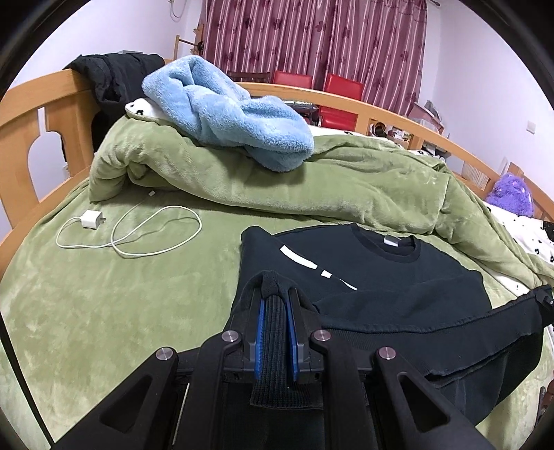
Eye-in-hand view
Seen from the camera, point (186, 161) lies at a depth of 0.361 m.
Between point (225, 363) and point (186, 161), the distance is 0.383 m.
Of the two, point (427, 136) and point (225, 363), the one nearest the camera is point (225, 363).
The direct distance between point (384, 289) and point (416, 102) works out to 2.344 m.
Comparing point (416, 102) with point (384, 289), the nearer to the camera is point (384, 289).
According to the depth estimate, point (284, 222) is 0.417 m from the camera.
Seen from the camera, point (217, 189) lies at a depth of 0.390 m.
